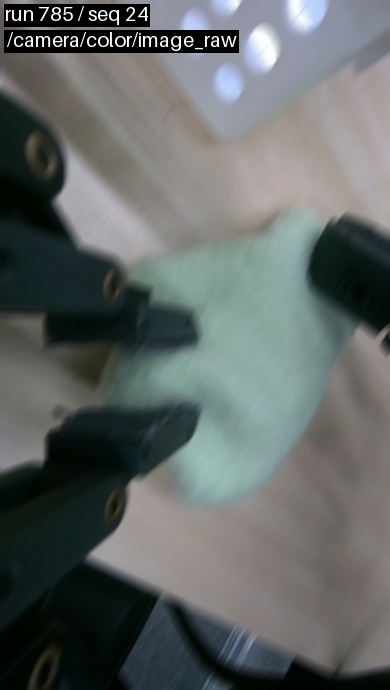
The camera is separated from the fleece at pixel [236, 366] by 102 mm.
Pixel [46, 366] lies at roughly 104 mm from the camera.
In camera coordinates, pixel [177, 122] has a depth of 120 mm.
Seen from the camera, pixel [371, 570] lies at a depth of 188 mm.
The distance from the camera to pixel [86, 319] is 72 mm.
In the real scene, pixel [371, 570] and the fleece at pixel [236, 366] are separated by 165 mm, point to point.
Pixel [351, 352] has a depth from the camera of 170 mm.
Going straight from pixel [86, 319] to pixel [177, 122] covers 87 mm.
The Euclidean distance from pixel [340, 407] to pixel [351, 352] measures 27 mm.
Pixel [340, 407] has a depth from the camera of 169 mm.
